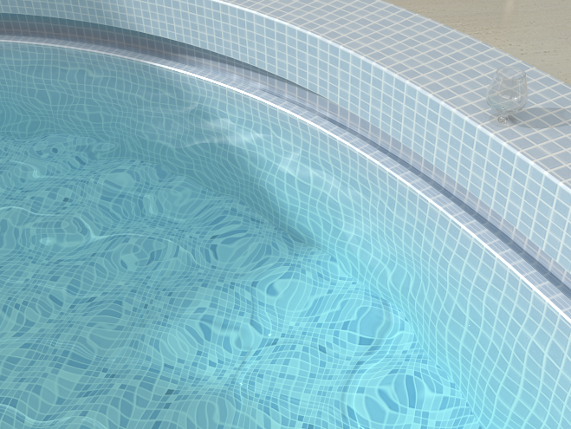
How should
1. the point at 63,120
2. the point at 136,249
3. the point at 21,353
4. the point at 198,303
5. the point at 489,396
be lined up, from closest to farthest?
1. the point at 489,396
2. the point at 21,353
3. the point at 198,303
4. the point at 136,249
5. the point at 63,120

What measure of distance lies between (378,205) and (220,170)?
52 cm

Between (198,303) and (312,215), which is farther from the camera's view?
(312,215)

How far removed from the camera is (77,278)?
6.72ft

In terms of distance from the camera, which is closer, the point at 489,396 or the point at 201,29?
the point at 489,396

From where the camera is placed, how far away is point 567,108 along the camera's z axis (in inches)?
80.1

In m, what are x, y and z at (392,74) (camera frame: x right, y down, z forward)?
(0.31, -0.40, 2.21)

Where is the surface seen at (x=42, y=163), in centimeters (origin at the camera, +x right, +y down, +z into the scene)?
(-79, -17, 249)

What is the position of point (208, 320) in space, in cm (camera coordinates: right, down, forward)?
(-19, 26, 192)

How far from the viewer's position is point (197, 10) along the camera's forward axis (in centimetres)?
274

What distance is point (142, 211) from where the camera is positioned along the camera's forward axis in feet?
7.46

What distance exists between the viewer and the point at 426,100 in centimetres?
213

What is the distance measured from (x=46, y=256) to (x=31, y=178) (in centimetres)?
41

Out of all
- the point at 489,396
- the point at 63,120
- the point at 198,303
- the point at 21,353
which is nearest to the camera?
the point at 489,396

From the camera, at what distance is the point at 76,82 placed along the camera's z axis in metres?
2.92

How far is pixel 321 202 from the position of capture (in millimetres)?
2294

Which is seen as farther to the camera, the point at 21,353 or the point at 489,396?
the point at 21,353

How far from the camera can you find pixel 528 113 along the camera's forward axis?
2022 millimetres

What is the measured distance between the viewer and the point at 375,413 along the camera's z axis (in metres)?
1.69

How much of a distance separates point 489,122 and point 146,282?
3.23ft

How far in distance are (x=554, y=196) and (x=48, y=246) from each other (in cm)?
135

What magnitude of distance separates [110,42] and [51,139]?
2.46 feet

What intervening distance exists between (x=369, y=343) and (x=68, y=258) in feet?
2.84
